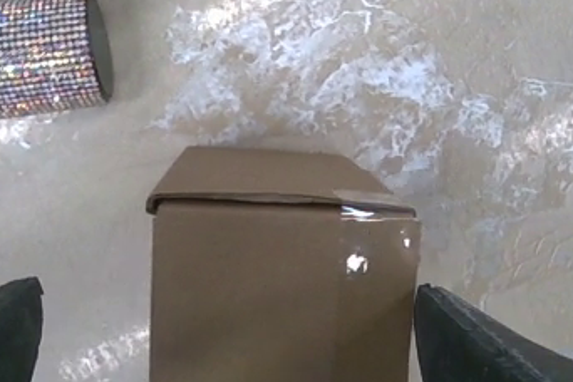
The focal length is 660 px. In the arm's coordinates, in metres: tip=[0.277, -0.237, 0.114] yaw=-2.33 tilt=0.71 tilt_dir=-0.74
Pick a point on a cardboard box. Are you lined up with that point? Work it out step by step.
Cardboard box: pixel (283, 252)
Going straight down, the gripper lands at: (227, 297)
Gap right in the picture ≈ 0.012 m
Gap up in the picture ≈ 0.012 m
Picture right, in the arm's axes = (cos(yaw), sin(yaw)) = (cos(-2.33), sin(-2.33)) = (-0.688, -0.725)
Picture up, in the arm's axes = (-sin(yaw), cos(yaw)) = (0.725, -0.688)
Move = gap right * picture right + gap up * picture up = 0.012 * (-0.688, -0.725) + 0.012 * (0.725, -0.688) = (0.000, -0.017) m
Target = tip + move = (0.277, -0.237) + (0.000, -0.017) = (0.277, -0.254) m
Length of the move = sqrt(0.000^2 + (-0.017)^2) = 0.017 m
Lined up (within 0.02 m)? 0.017 < 0.02, so yes
